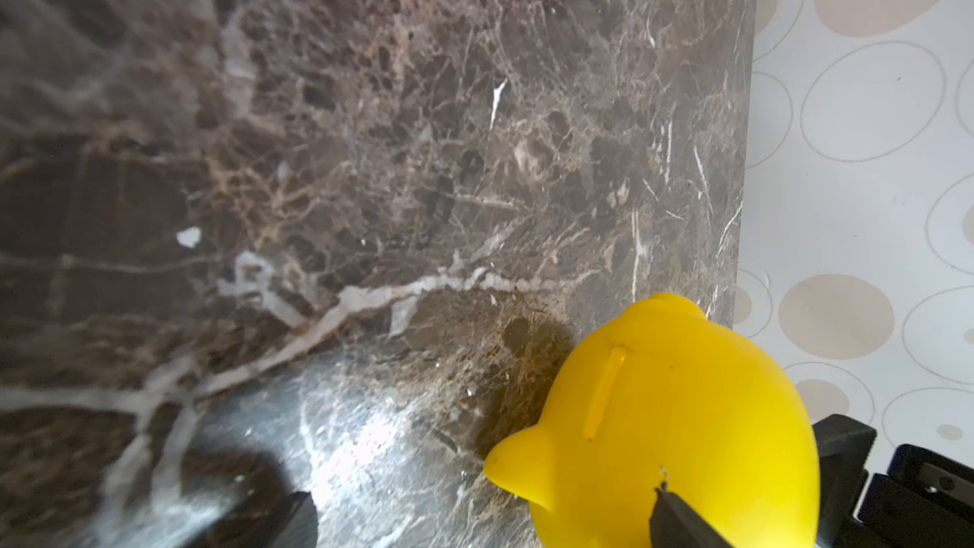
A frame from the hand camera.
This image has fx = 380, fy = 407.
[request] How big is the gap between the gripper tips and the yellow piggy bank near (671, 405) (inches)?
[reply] Distance is 2.7 inches.
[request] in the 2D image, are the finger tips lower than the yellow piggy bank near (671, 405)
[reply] Yes.
